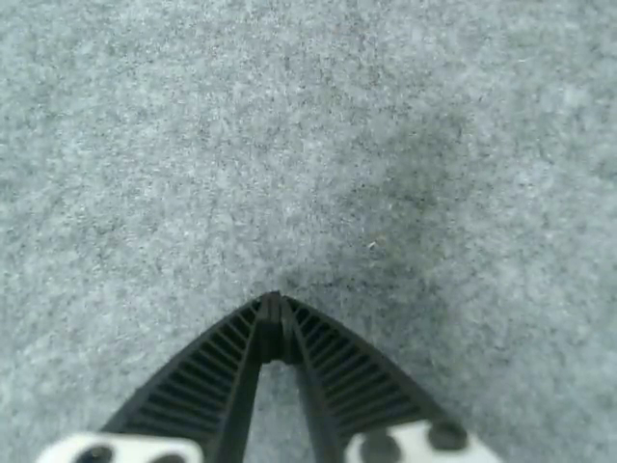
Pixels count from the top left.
distance from camera to the spot at pixel x=81, y=47: 7.2 inches
distance from camera to the spot at pixel x=513, y=228: 6.5 inches
depth to the spot at pixel x=288, y=129: 6.9 inches
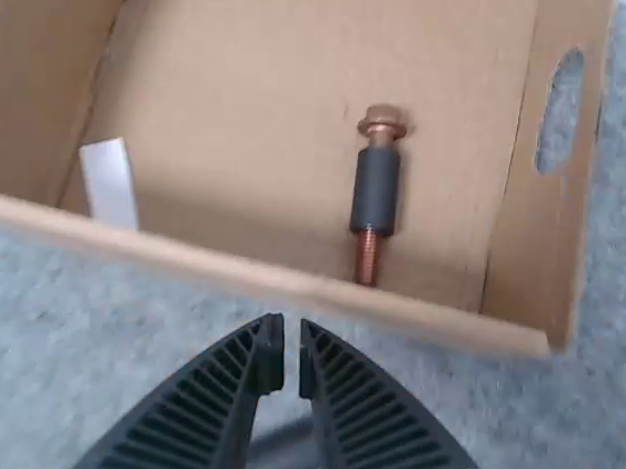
distance from camera to the spot at pixel x=347, y=458: 3.3 inches
distance from camera to the spot at pixel x=345, y=29: 9.2 inches
depth to the spot at pixel x=156, y=466: 3.2 inches
